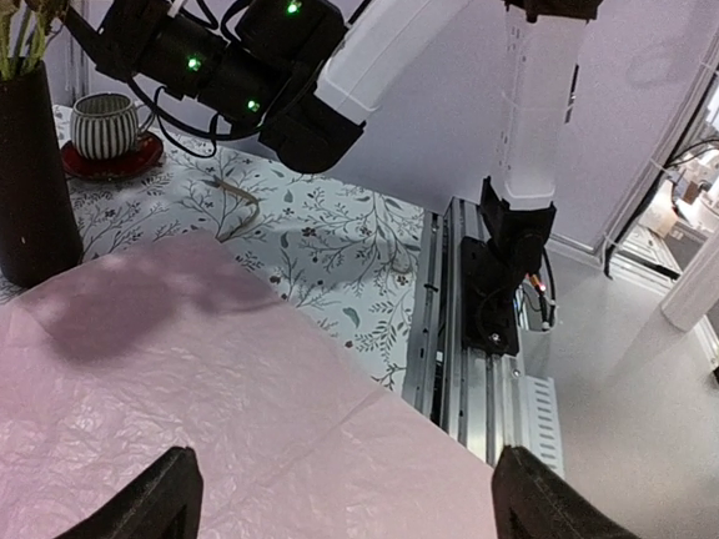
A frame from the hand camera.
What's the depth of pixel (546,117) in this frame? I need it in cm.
33.3
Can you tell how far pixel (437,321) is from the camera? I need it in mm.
464
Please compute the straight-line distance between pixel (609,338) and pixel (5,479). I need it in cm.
68.2
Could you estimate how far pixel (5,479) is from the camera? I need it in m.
0.211
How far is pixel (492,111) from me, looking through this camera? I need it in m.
0.582
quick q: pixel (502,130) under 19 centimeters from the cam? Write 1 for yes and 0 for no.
0
